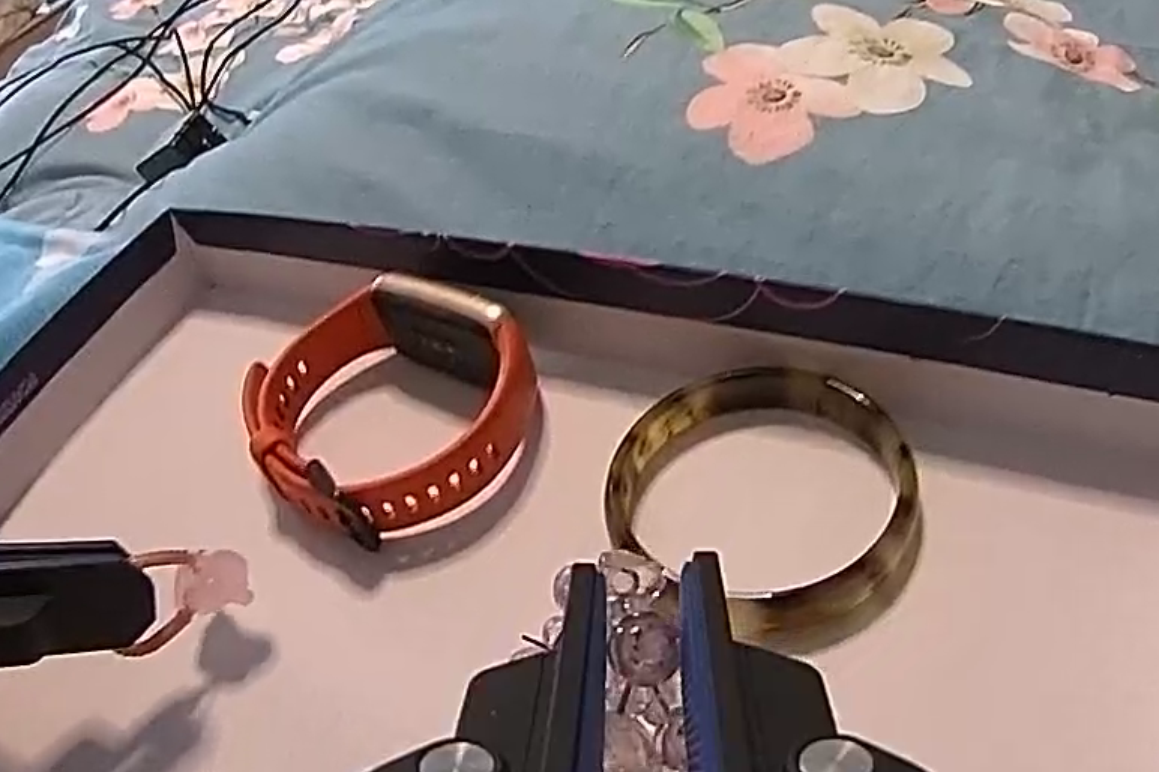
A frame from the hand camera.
How wide is the orange watch where the fingers would close on it (millimetres)? No need to be exact.
64 mm.
Depth to the orange watch, please. (Unit: millimetres) No need to be exact.
208 mm.
